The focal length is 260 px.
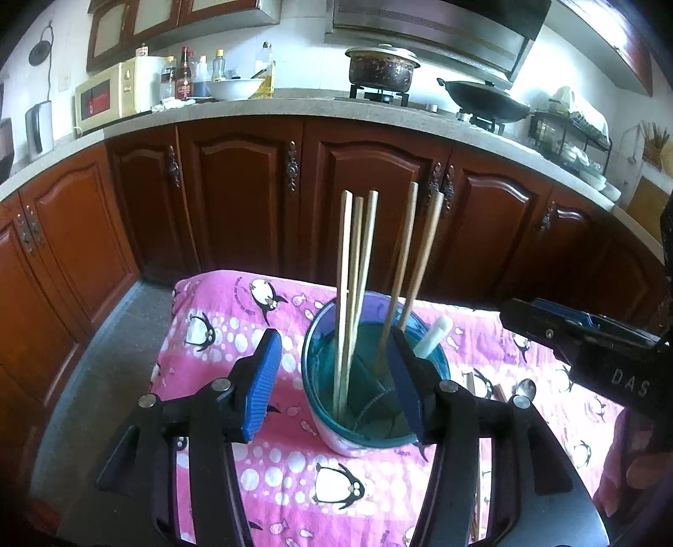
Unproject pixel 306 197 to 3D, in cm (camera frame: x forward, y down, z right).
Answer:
(72.3, -22.6, -7.7)

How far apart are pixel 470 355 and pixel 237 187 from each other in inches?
28.88

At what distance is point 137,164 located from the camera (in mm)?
661

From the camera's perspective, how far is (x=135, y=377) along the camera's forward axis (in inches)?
27.63

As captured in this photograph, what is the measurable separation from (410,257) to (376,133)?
0.404 meters

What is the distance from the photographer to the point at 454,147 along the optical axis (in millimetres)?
580

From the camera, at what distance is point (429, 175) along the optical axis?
0.643 m

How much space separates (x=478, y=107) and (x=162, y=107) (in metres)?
1.103

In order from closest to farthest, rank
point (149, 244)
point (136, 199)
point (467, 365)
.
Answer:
1. point (467, 365)
2. point (136, 199)
3. point (149, 244)

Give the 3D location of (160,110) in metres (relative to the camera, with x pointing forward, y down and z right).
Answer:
(0.597, -0.556, -0.579)

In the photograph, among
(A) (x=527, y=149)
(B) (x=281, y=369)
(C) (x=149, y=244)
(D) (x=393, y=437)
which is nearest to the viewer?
(D) (x=393, y=437)

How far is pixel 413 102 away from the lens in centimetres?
94.1

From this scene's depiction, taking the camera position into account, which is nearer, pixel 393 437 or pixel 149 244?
pixel 393 437

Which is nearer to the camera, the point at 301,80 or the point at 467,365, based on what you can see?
the point at 467,365

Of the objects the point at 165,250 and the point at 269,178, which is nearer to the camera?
the point at 269,178

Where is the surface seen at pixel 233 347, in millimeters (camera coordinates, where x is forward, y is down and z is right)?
(298, 89, -124)

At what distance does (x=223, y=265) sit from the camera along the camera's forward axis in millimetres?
916

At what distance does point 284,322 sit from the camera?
0.322 m

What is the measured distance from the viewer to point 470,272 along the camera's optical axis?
824mm

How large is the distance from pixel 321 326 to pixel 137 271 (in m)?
1.218

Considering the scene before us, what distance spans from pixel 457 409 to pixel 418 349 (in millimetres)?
147

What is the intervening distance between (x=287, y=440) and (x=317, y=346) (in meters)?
0.128

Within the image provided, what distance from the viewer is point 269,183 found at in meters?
0.704
